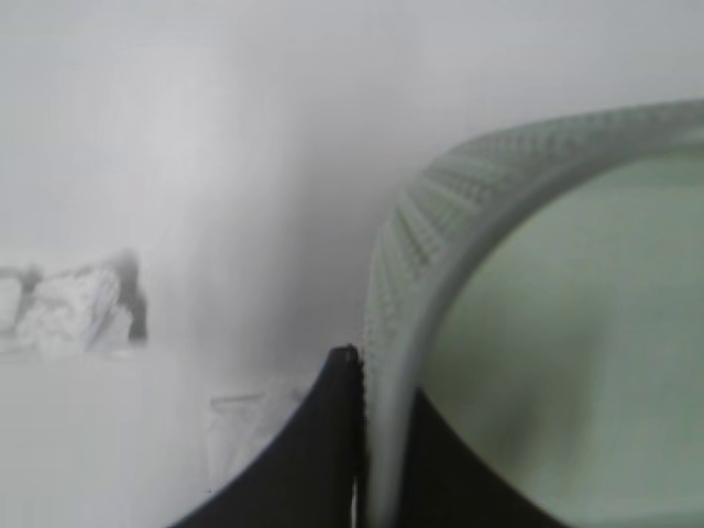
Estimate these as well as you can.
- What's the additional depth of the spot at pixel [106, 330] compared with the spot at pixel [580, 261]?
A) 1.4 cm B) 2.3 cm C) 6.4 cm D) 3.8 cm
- C) 6.4 cm
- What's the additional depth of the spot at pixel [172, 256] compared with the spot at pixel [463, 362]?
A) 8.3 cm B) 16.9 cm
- A) 8.3 cm
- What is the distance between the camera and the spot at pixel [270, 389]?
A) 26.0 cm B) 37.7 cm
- A) 26.0 cm
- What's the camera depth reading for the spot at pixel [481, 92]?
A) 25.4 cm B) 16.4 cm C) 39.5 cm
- A) 25.4 cm
